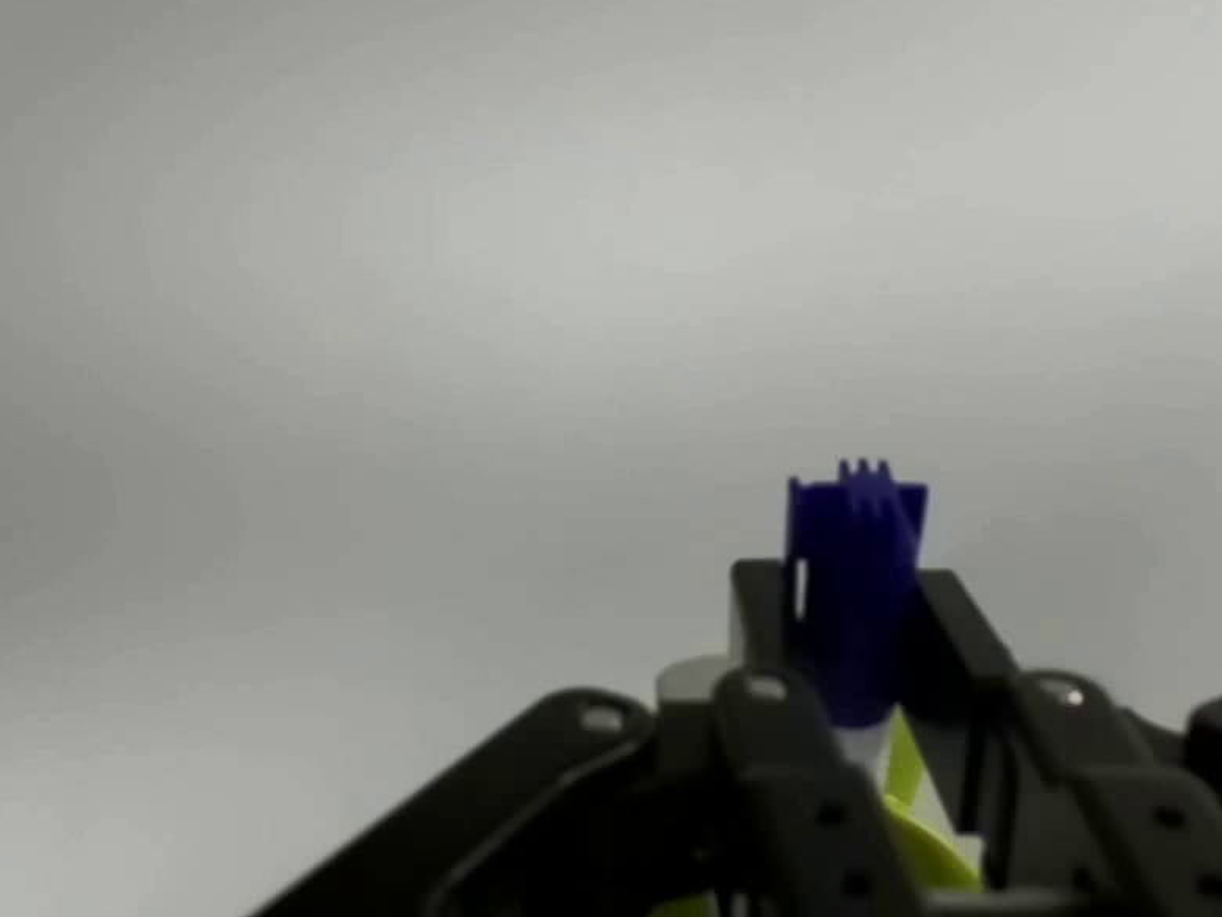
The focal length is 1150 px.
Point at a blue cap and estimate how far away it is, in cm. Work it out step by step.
Position in the image: (851, 514)
Edge pixels: (846, 726), (859, 460)
Apparent span = √((859 − 846)² + (726 − 460)²) = 266 px
Real span ≈ 3.8 cm
Depth = focal length × real span ÷ apparent span = 1150 × 3.8 ÷ 266 = 16.4 cm
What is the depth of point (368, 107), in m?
0.338
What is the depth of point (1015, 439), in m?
0.329
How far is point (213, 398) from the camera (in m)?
0.333
